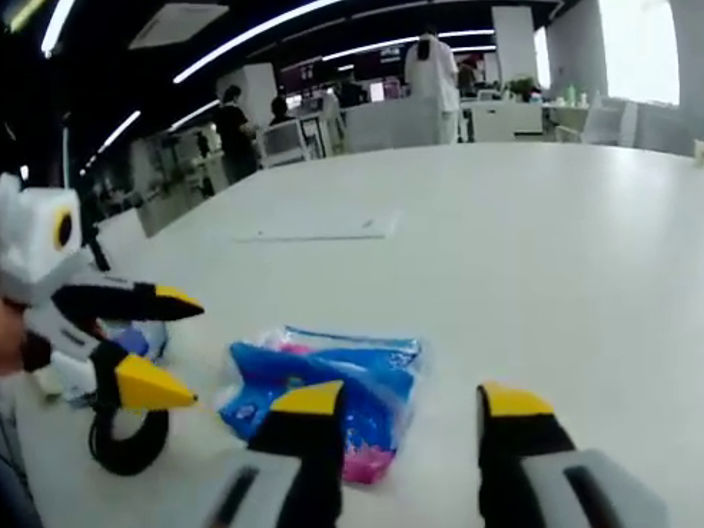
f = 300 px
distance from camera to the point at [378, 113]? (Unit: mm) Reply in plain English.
Somewhere near 1184 mm.
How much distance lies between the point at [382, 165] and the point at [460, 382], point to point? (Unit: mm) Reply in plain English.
They're about 648 mm apart.
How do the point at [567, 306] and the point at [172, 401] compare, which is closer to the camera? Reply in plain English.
The point at [172, 401], by the look of it.
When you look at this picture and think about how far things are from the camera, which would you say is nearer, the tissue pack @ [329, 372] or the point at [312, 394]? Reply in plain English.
Should be the point at [312, 394].
